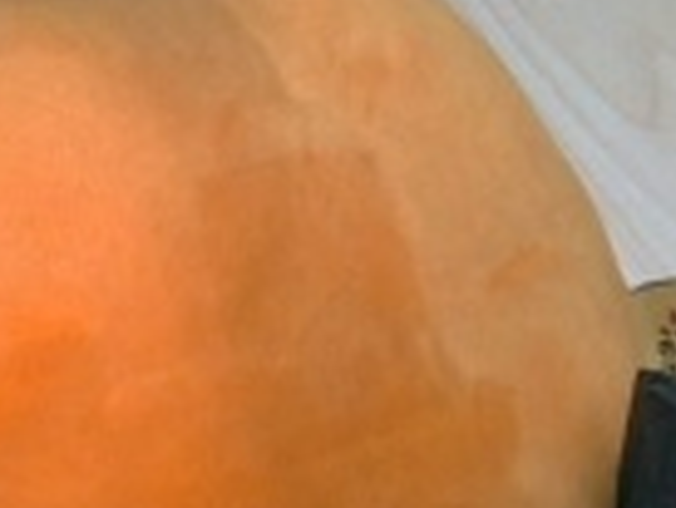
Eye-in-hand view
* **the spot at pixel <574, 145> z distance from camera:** 23.0 cm
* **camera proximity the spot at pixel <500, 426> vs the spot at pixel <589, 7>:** The spot at pixel <500, 426>
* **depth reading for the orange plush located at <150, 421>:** 8.0 cm
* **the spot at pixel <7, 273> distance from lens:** 8.0 cm
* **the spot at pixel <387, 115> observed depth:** 9.6 cm
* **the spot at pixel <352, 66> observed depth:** 9.6 cm
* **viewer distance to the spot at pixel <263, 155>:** 8.9 cm
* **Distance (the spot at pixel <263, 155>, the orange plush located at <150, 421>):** 2.4 cm
